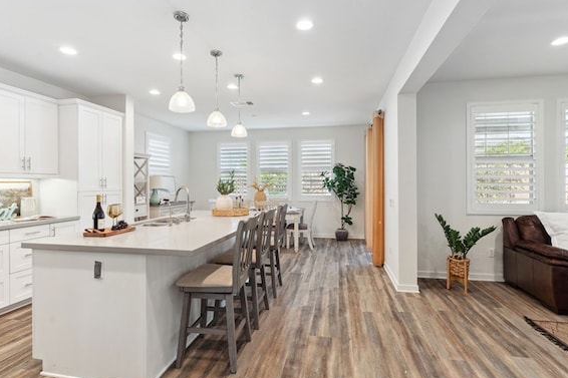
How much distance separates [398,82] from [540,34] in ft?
4.24

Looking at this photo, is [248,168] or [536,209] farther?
[248,168]

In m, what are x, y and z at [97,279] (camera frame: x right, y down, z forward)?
(-1.20, 0.58, 1.93)

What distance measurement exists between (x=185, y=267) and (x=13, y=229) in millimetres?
2133

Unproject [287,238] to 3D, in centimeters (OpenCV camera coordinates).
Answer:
(7, 103, 620)

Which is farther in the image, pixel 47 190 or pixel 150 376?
pixel 47 190

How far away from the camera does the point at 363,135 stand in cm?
690

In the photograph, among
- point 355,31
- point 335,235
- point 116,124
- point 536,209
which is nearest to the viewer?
point 355,31

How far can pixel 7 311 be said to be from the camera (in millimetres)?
3061

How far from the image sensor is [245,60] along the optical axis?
3.35 m

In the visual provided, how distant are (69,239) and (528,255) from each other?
175 inches

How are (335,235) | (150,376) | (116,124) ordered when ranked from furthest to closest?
(335,235)
(116,124)
(150,376)

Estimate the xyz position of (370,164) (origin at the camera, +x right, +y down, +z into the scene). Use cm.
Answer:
(156, -43, 532)

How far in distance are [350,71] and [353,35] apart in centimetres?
93

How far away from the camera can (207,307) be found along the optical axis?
248cm

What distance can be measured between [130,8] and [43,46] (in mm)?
1371

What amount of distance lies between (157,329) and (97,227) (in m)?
0.94

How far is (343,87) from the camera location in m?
4.29

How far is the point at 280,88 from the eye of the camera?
14.2ft

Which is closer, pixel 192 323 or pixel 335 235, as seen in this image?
pixel 192 323

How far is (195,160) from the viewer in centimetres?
778

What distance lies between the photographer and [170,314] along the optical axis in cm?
213

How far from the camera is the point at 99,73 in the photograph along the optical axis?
148 inches
